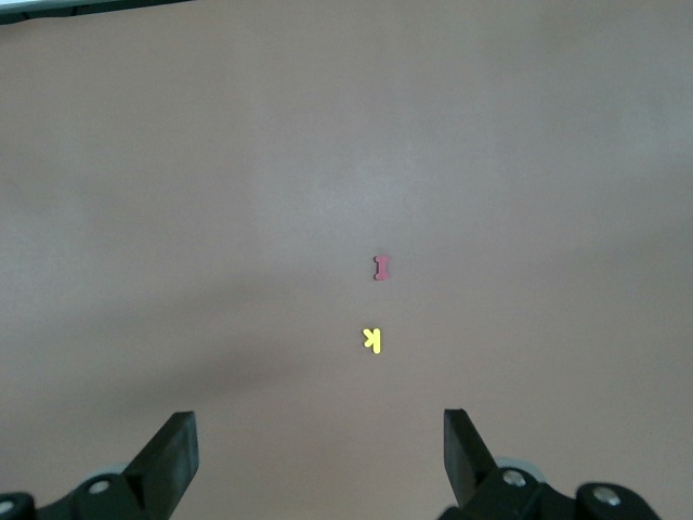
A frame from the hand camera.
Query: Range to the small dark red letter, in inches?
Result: Depth: 21.7 inches.
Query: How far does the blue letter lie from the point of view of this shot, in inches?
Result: This image doesn't seem to have a blue letter in it.
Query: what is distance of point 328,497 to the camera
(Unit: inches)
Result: That's 22.3 inches.
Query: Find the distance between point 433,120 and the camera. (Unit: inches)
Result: 21.6 inches, roughly.
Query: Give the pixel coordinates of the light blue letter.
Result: I can't find the light blue letter in this picture.
